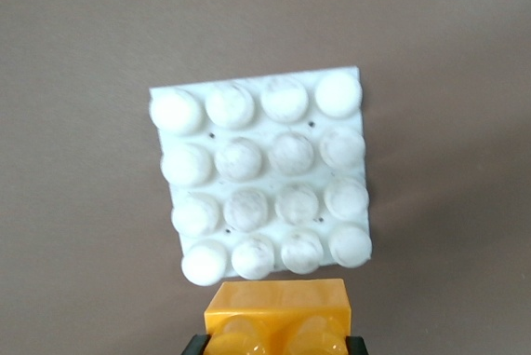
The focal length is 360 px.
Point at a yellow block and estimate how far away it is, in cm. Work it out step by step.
Position in the image: (282, 327)
Edges: (211, 338), (345, 336)
Size in the image = √((345 - 211)² + (338 - 336)²) = 134 px
Actual size ≈ 5.3 cm
Distance from the camera = focal length · actual size / size in the image = 360 · 5.3 / 134 = 14.2 cm
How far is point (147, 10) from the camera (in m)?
0.211
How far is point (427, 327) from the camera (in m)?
0.277
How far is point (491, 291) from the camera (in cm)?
27.2
